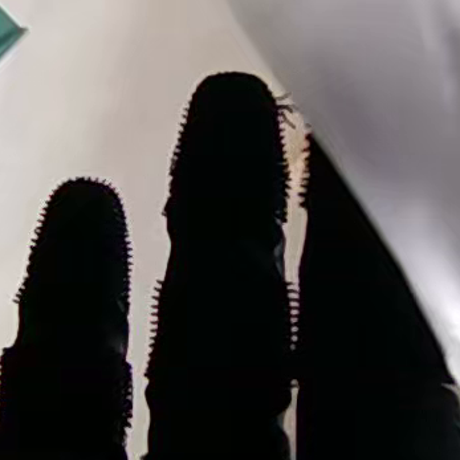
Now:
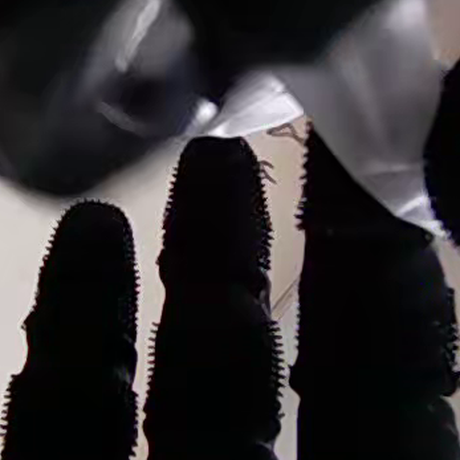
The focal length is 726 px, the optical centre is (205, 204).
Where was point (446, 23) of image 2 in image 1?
out of view
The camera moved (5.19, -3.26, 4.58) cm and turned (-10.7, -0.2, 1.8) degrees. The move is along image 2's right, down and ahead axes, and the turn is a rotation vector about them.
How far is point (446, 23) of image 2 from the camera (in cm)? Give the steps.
Match in image 1: out of view, so can't triangulate
Depth by eye ≈ 81.6 cm
